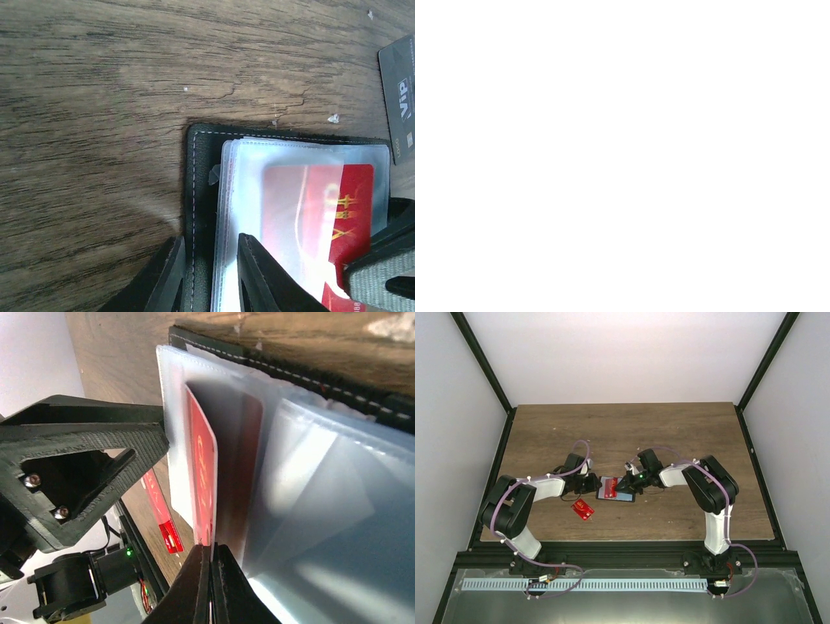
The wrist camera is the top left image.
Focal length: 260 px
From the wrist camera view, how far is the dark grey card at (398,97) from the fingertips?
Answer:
182 mm
